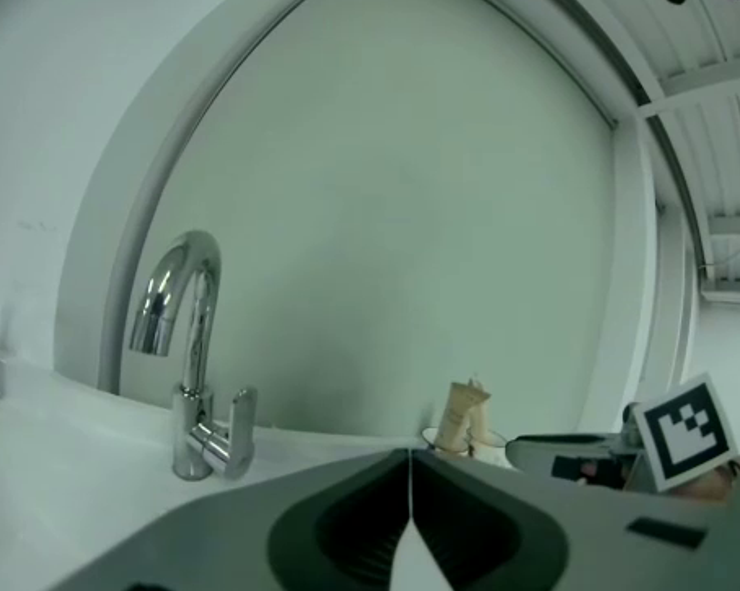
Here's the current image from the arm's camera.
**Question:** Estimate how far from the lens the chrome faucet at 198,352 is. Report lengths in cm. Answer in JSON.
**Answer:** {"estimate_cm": 22.7}

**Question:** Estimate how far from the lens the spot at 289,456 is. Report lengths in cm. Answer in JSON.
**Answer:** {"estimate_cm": 29.6}

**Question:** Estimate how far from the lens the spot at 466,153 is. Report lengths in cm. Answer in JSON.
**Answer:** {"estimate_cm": 59.3}

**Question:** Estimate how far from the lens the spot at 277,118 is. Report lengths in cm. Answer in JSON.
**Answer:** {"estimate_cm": 46.1}

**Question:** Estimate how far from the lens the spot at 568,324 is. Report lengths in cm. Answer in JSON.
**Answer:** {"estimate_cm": 71.9}

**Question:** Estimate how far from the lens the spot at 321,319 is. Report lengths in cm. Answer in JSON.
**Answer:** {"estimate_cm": 47.7}

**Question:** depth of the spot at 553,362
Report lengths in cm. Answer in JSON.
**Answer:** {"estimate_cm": 68.9}

